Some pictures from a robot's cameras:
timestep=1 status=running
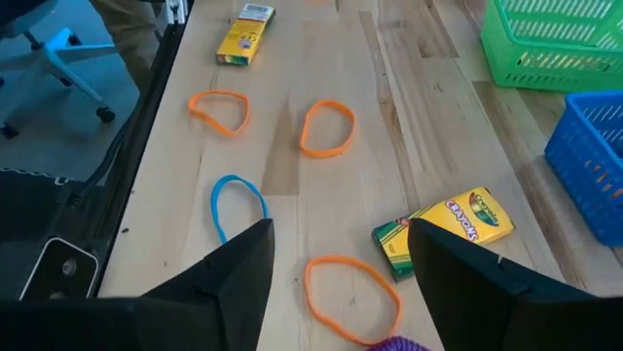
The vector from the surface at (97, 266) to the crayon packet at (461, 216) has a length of 25.0 centimeters.
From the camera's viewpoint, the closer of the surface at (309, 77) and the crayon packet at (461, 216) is the crayon packet at (461, 216).
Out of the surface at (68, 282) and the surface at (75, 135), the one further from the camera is the surface at (75, 135).
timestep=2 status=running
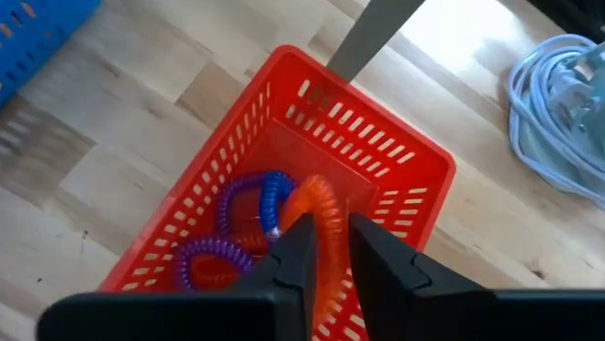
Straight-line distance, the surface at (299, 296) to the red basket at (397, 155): 14.0 centimeters.
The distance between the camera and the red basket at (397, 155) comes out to 18.1 centimeters.
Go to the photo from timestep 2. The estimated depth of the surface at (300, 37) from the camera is 22.4 centimeters.
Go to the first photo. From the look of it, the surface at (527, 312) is 5.5 centimeters from the camera.
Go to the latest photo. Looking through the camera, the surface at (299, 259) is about 7.0 centimeters away.
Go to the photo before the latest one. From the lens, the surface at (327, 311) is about 20.2 centimeters away.
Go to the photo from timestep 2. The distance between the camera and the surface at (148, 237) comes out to 12.4 centimeters.
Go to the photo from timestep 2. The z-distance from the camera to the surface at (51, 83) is 17.8 centimeters.
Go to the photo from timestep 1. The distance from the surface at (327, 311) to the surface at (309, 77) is 22.8 centimeters.
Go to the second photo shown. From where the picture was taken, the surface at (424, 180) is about 17.6 centimeters away.
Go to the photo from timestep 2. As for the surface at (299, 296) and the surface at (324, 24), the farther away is the surface at (324, 24).
